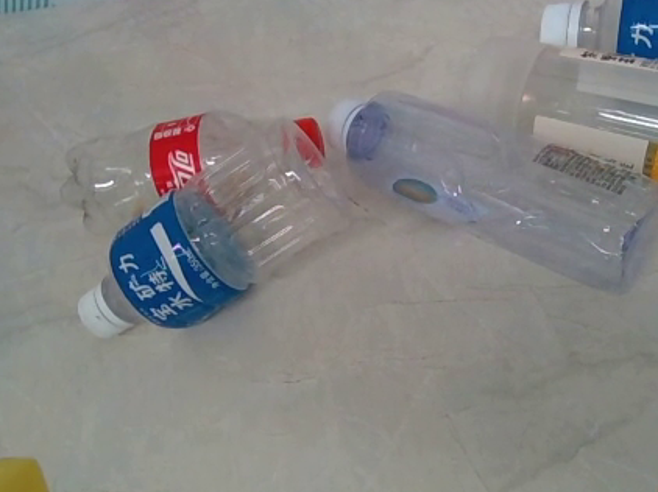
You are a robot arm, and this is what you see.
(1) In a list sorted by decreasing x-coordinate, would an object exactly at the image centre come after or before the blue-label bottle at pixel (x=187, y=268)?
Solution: before
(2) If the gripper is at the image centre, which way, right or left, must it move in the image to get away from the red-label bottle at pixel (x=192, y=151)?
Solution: right
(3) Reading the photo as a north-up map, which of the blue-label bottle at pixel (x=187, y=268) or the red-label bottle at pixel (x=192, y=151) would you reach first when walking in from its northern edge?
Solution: the red-label bottle
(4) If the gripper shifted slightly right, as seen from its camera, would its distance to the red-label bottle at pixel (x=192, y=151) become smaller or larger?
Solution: larger
